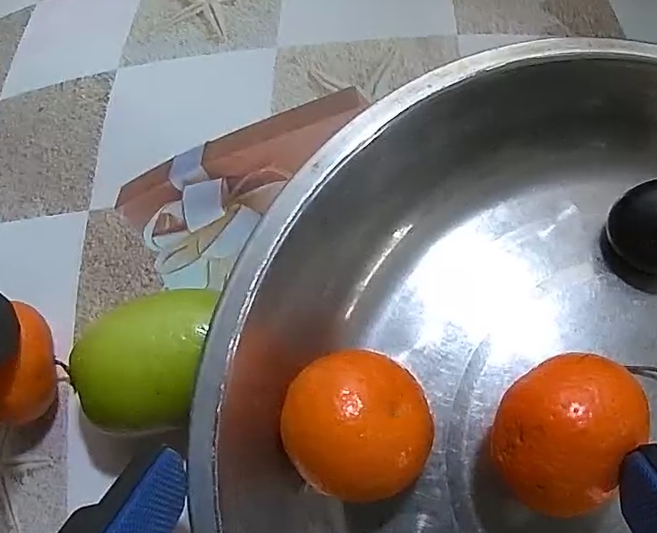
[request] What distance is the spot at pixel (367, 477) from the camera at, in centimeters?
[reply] 11.5 centimeters.
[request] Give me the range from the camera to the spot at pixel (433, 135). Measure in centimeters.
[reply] 14.4 centimeters.
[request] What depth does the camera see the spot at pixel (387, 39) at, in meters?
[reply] 0.187 meters.
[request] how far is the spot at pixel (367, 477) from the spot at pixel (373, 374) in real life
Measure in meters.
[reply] 0.024 meters.
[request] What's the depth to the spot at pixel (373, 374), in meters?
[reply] 0.121 meters.
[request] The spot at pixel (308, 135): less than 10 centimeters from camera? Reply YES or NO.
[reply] NO.
